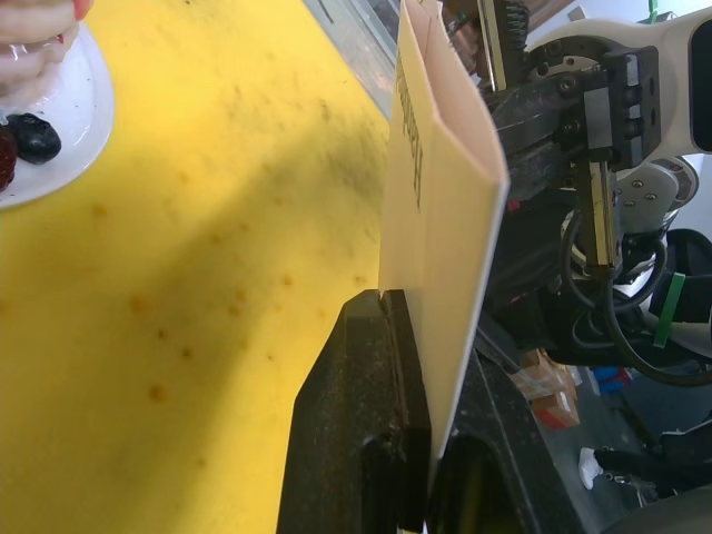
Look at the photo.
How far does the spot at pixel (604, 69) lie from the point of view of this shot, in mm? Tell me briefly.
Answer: Seen from the camera, the spot at pixel (604, 69) lies at a depth of 142 millimetres.
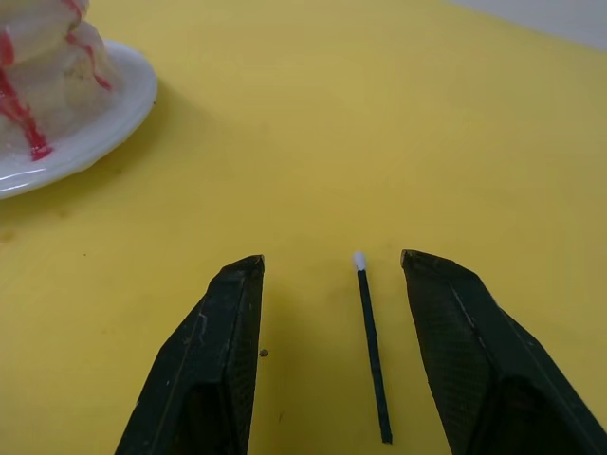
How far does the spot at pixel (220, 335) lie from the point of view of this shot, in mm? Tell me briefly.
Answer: Seen from the camera, the spot at pixel (220, 335) lies at a depth of 64 millimetres.
